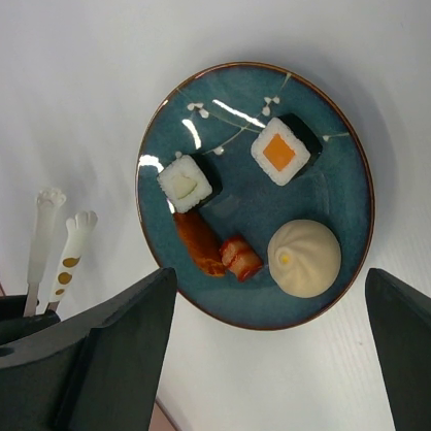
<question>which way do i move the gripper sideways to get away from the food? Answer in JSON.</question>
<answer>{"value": "left"}</answer>
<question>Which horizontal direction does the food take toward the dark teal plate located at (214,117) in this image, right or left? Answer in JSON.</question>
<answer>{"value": "left"}</answer>
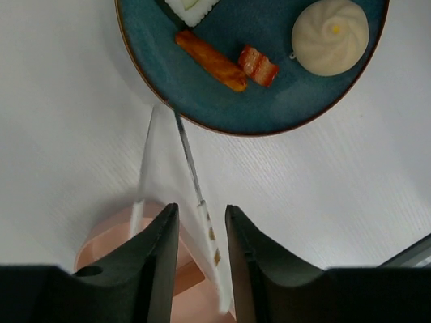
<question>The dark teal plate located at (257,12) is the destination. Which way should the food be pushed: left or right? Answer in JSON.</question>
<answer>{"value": "left"}</answer>
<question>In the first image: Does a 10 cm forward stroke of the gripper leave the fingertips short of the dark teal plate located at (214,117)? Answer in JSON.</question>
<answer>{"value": true}</answer>
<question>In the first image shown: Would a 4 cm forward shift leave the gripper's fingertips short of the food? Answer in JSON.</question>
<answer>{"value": true}</answer>
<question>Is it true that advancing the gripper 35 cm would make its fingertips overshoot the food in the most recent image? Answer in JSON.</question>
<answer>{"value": true}</answer>
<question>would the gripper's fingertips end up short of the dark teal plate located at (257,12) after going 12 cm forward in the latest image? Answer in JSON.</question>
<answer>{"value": true}</answer>
